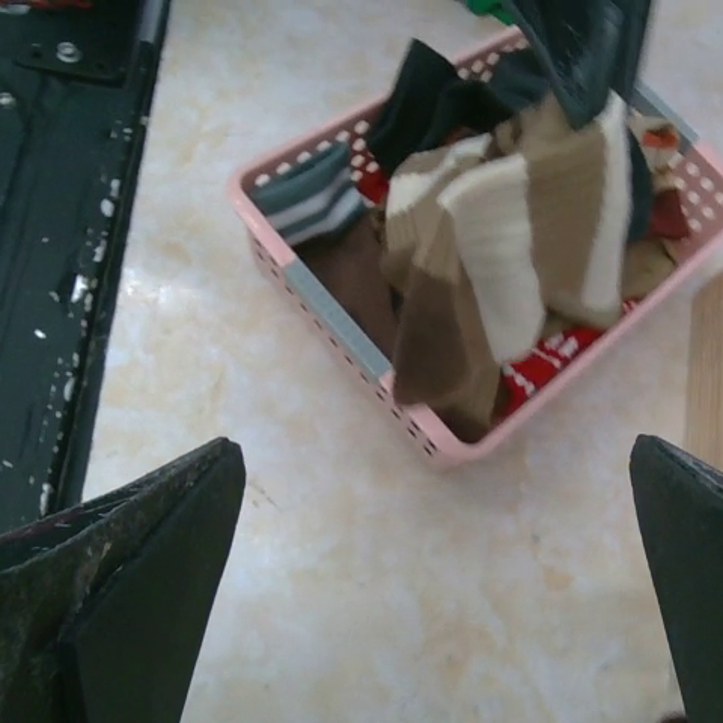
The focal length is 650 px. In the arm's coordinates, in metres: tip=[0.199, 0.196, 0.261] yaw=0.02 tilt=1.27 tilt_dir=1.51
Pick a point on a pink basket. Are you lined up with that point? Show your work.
Pink basket: pixel (713, 192)
Going straight down, the gripper lands at: (332, 563)
Offset right in the picture ≈ 0.244 m
Offset up in the picture ≈ 0.252 m
Picture right, in the arm's axes = (cos(yaw), sin(yaw)) = (cos(0.02), sin(0.02)) = (1.000, 0.020)
Picture up, in the arm's axes = (-sin(yaw), cos(yaw)) = (-0.020, 1.000)
Move = offset right · picture right + offset up · picture up = 0.244 · (1.000, 0.020) + 0.252 · (-0.020, 1.000) = (0.239, 0.257) m
Target = tip + move = (0.199, 0.196) + (0.239, 0.257) = (0.438, 0.453) m
Distance to move = √(0.239² + 0.257²) = 0.351 m
Lined up (within 0.02 m)? 0.351 ≥ 0.02, so no
